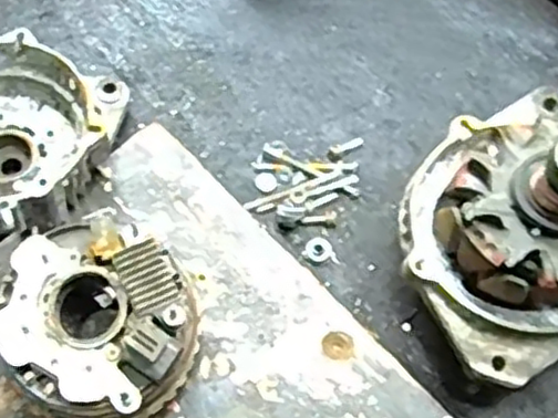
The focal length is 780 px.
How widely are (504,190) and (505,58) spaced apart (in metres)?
0.232

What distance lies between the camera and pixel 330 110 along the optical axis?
0.619m

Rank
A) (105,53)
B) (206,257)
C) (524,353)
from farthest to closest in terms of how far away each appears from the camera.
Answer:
(105,53)
(206,257)
(524,353)

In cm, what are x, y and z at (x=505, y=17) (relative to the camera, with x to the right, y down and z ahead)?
(18.0, -15.6, 66.0)

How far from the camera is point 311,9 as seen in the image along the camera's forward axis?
2.149ft

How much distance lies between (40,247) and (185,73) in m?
0.234

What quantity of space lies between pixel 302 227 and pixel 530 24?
258 mm

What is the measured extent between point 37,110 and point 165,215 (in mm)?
131

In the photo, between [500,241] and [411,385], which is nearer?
[500,241]

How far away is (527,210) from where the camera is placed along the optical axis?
443 mm

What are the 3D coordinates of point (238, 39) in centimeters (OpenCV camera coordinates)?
(-3.4, -14.0, 63.6)

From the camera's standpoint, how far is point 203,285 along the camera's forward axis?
53.0cm

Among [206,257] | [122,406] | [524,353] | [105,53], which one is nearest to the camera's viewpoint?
[122,406]

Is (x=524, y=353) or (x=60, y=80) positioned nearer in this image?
(x=524, y=353)

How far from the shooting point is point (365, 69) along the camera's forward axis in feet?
2.091

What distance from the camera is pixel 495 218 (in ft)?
1.449

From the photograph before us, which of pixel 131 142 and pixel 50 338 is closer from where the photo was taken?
pixel 50 338

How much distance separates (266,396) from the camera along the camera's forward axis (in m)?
0.508

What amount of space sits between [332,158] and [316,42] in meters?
0.107

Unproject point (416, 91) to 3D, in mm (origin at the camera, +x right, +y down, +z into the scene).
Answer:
(106, -93, 635)

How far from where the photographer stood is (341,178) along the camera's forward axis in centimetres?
58.4

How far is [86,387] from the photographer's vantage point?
41.1cm

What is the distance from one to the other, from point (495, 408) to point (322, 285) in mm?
137
